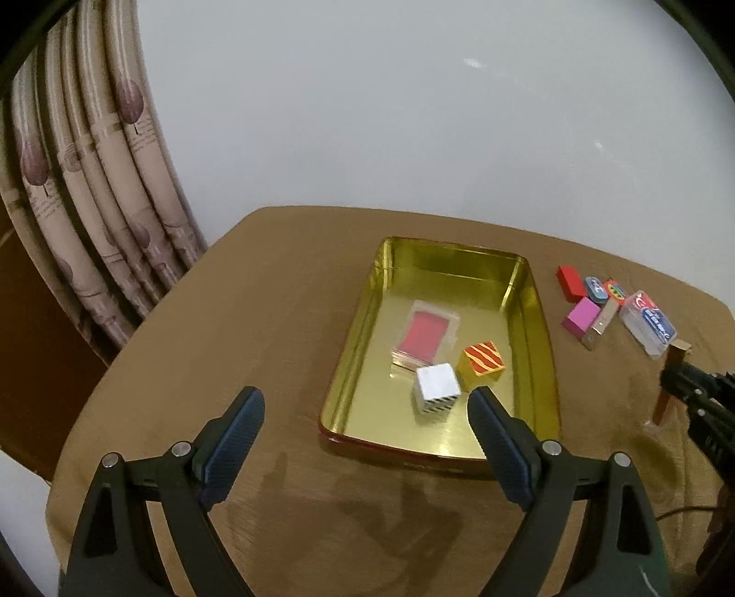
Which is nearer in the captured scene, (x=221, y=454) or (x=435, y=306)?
(x=221, y=454)

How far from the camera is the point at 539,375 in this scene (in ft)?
0.710

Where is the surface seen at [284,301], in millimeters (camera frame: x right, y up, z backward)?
(-104, 10, -341)

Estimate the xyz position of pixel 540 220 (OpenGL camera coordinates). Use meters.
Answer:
(0.294, 0.153, -0.403)

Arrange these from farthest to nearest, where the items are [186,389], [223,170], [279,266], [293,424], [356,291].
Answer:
1. [223,170]
2. [279,266]
3. [356,291]
4. [186,389]
5. [293,424]

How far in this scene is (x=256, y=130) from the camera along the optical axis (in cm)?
44.4

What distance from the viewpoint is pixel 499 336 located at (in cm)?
28.0

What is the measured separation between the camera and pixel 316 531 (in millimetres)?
167

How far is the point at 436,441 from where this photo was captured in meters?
0.213

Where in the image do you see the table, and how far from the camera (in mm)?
(230, 322), 326 mm

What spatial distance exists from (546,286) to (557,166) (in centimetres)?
20.1

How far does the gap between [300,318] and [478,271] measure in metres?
0.220

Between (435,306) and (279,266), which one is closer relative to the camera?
(435,306)

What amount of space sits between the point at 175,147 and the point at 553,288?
85.6 centimetres

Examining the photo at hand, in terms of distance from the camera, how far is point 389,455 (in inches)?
6.98

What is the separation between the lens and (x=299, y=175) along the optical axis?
49.8cm

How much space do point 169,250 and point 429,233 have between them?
700 millimetres

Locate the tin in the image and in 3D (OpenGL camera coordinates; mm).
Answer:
[535,322], at (166, -12, -246)

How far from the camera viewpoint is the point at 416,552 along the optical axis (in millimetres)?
150
